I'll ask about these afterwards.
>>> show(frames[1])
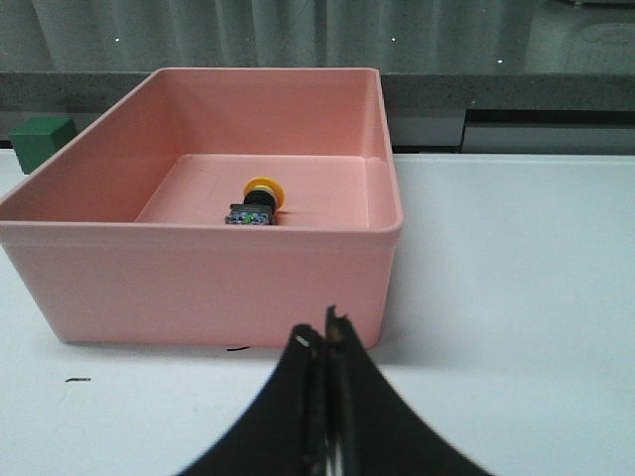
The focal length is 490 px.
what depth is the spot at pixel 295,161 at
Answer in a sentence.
The depth is 56.0 centimeters.
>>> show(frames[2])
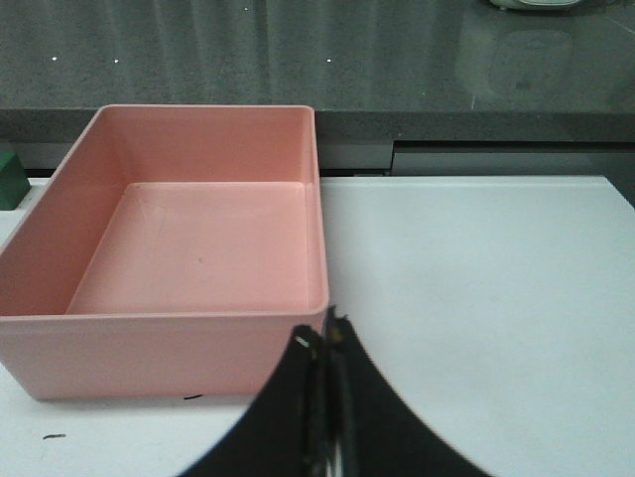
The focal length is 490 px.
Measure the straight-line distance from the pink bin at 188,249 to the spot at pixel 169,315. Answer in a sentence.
My estimate is 20.4 centimeters.
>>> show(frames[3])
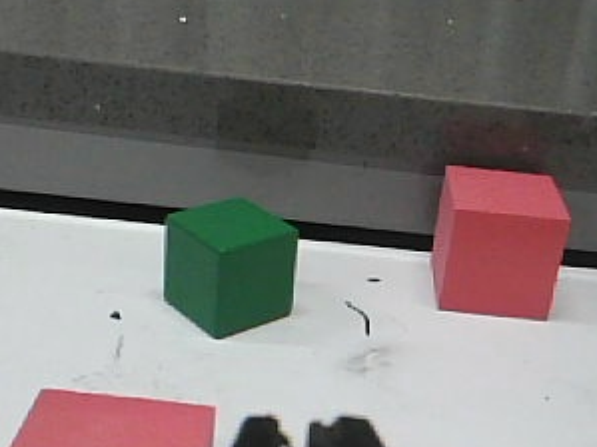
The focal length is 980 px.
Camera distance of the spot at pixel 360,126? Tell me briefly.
56.0 centimeters or so.
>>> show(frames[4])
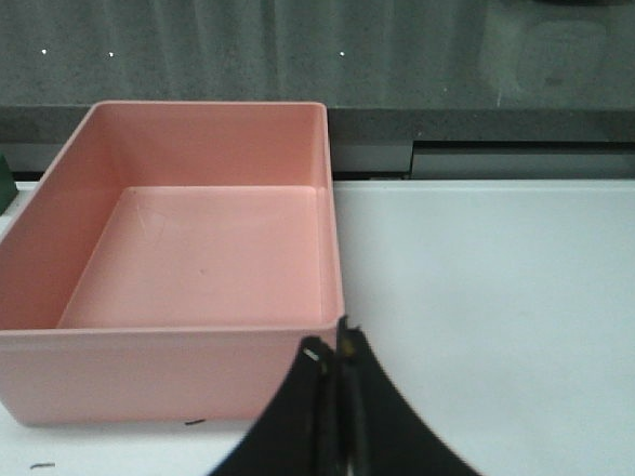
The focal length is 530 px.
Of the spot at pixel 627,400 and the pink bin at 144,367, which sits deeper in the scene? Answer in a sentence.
The spot at pixel 627,400 is farther.
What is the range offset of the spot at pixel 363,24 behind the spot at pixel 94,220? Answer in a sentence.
Depth difference is 26.2 centimeters.
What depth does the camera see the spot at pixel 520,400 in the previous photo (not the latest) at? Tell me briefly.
45.3 centimeters from the camera.
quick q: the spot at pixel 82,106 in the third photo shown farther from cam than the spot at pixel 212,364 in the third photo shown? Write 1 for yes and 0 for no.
1
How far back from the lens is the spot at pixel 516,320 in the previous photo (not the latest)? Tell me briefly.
52.0 centimeters or so.
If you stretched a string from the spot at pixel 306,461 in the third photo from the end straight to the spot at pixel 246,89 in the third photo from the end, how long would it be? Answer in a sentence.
I'd say 59.9 centimeters.
